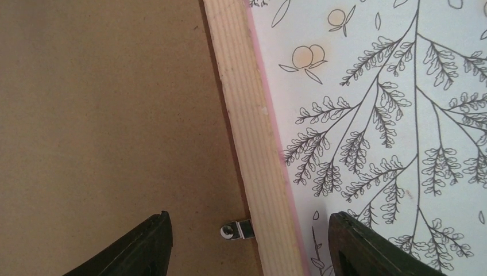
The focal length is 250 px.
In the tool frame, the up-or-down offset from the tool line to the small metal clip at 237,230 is 1.2 centimetres down.
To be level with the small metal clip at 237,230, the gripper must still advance 1.0 centimetres.
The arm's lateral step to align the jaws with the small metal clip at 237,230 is 0.5 centimetres left.
